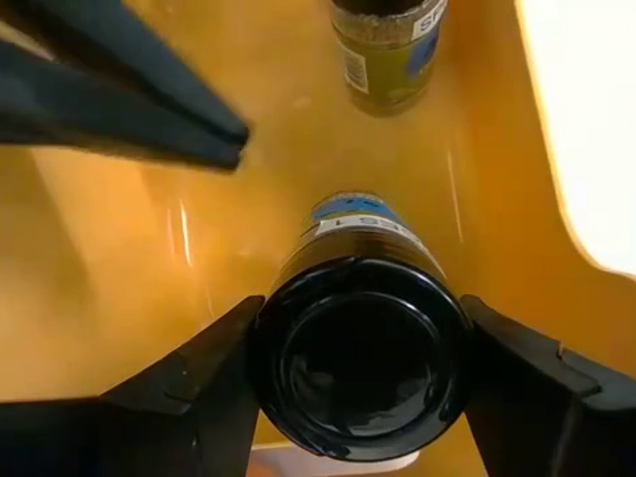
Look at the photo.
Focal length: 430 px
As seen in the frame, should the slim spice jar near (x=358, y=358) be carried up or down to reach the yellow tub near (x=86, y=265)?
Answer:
up
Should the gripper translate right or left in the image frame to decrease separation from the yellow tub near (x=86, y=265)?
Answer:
left
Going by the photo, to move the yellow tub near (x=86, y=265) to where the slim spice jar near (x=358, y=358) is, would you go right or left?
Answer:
right
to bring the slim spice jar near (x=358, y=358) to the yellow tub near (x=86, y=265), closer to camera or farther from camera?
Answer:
farther
